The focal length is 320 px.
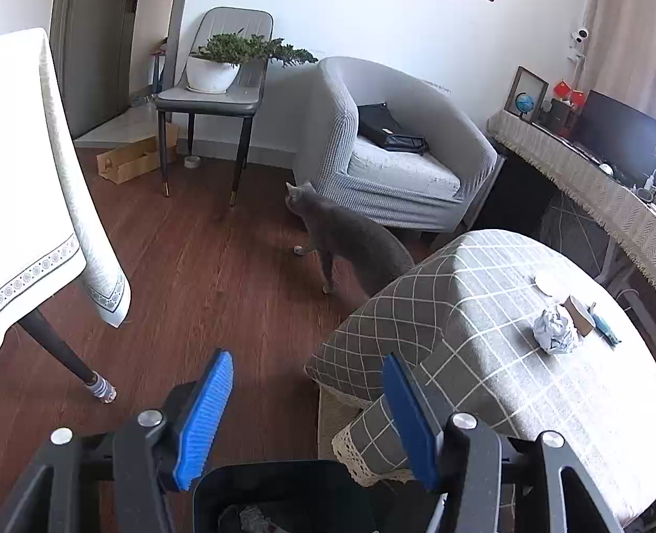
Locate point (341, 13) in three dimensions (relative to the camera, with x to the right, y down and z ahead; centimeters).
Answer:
(8.6, -119.5, 118.4)

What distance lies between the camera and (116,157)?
1277mm

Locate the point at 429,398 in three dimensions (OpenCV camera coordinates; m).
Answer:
(0.031, 0.040, 0.089)

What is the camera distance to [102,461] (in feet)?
0.181

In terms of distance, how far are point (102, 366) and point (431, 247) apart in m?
1.322

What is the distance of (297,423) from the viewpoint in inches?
26.68

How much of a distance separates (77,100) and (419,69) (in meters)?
2.100

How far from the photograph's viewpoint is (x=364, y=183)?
3.565ft

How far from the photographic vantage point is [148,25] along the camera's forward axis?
167.9 centimetres

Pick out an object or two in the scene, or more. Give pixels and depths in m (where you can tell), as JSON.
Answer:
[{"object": "grey armchair", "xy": [404, 170], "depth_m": 1.093}, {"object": "potted plant", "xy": [215, 67], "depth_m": 1.015}, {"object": "crumpled paper ball", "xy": [555, 330], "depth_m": 0.268}, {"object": "black leg", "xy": [67, 362], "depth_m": 0.427}, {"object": "grey cat", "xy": [347, 235]}, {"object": "small cardboard box", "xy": [579, 314], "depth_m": 0.330}]

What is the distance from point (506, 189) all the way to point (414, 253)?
0.740 metres

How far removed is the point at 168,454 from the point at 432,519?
14.0cm

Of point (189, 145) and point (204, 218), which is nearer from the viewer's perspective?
point (204, 218)

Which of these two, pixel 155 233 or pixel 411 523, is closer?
pixel 411 523

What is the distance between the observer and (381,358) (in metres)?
0.497

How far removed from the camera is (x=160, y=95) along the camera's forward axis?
38.96 inches

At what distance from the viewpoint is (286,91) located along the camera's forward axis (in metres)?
1.423

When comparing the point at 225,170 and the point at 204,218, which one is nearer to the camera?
the point at 204,218
